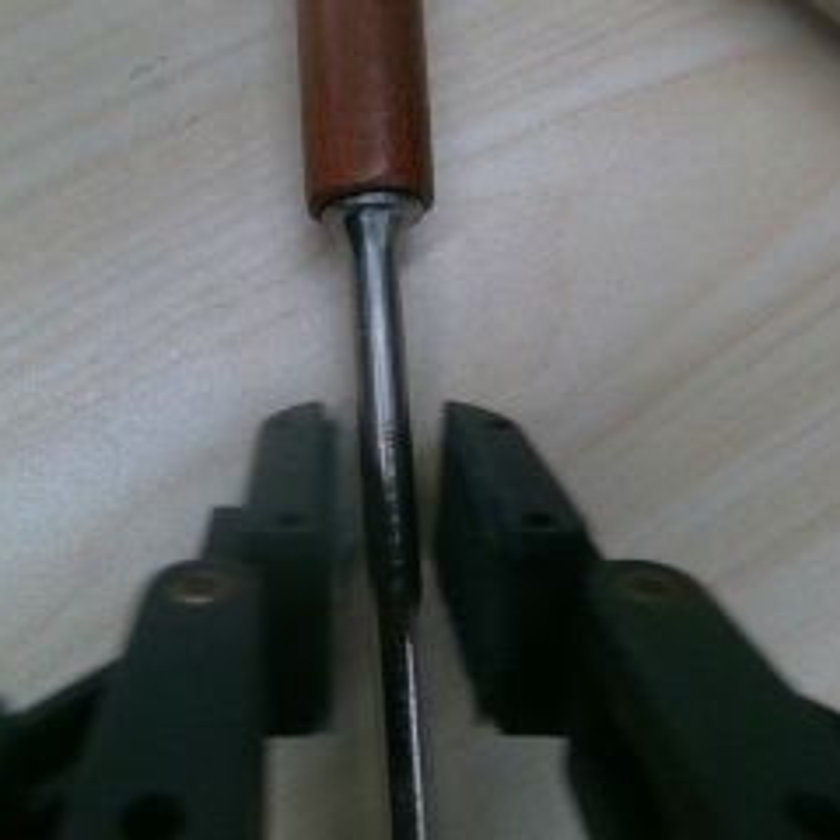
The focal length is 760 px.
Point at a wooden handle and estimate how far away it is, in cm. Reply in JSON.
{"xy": [365, 99], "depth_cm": 8.5}
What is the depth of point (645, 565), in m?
0.072
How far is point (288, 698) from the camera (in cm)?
7.5
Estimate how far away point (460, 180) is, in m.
0.116
